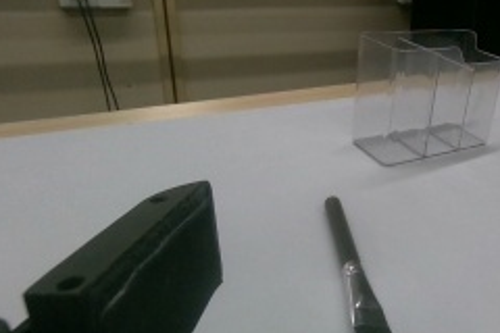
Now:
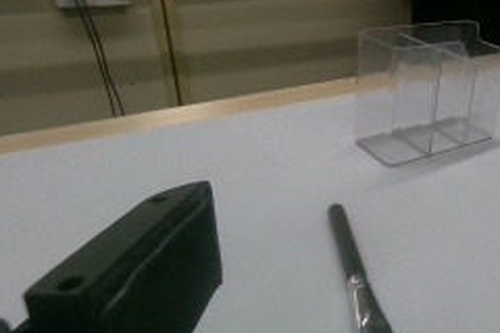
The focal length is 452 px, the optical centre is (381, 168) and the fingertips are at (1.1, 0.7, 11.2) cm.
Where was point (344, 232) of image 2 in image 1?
[340, 223]
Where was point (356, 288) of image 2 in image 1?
[350, 274]
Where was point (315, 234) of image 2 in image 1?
[311, 224]
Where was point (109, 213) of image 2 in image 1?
[107, 198]
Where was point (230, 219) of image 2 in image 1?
[227, 209]
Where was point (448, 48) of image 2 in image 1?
[446, 55]
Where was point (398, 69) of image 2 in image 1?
[397, 78]
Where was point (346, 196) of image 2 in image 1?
[343, 191]
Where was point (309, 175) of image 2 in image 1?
[306, 171]
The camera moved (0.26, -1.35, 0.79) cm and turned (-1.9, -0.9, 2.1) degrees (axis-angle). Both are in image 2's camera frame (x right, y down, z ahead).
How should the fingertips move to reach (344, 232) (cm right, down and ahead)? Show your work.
Same point in image 1: (340, 223)
Lens distortion: small
Without the rotation = (340, 223) rotated by (1.9, 0.9, -2.1) degrees = (349, 209)
Parallax in y = 209 - 232 = -23 px
Pixels from centre = 209 - 168 = 41 px
Depth = (focal length * move down - pixels from centre * move ahead) / parallax = (452 * (-1.35) - 41 * 0.79) / (-23) = (-610.2 - 32.39) / (-23) = -642.59 / (-23) = 27.9 cm
Right of the camera = (x - centre x) * depth / focal length = (344 - 381) * 27.9 / 452 = -2.3 cm
Down from the camera = (y - centre y) * depth / focal length = (232 - 168) * 27.9 / 452 = 4.0 cm
From the fingertips = (right, down, depth) - fingertips = (-2.3, 4.0, 27.9) - (1.1, 0.7, 11.2) = (-3.4, 3.3, 16.7) cm
Is that point where the fingertips would close? no
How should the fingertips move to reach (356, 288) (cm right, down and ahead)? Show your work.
Same point in image 1: (350, 274)
Lens distortion: small
Without the rotation = (350, 274) rotated by (1.9, 0.9, -2.1) degrees = (361, 259)
Parallax in y = 259 - 288 = -29 px
Pixels from centre = 259 - 168 = 91 px
Depth = (focal length * move down - pixels from centre * move ahead) / parallax = (452 * (-1.35) - 91 * 0.79) / (-29) = (-610.2 - 71.89) / (-29) = -682.09 / (-29) = 23.5 cm
Right of the camera = (x - centre x) * depth / focal length = (356 - 381) * 23.5 / 452 = -1.3 cm
Down from the camera = (y - centre y) * depth / focal length = (288 - 168) * 23.5 / 452 = 6.2 cm
From the fingertips = (right, down, depth) - fingertips = (-1.3, 6.2, 23.5) - (1.1, 0.7, 11.2) = (-2.4, 5.5, 12.3) cm
Is that point where the fingertips would close? no
